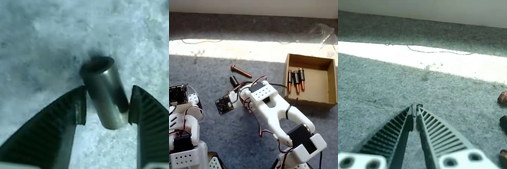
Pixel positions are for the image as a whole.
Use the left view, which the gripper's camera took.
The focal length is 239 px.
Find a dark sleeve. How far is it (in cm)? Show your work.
Location: (104, 87)
Opposite edges: (92, 57), (123, 126)
Apparent span = sqrt((123 - 92)**2 + (126 - 57)**2) = 76 px
Actual span ~ 3.9 cm
Distance from the camera = focal length * actual span / apparent span = 239 * 3.9 / 76 = 12.3 cm
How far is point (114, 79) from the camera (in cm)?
11.4
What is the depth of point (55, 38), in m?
0.116
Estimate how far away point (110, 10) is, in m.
0.116
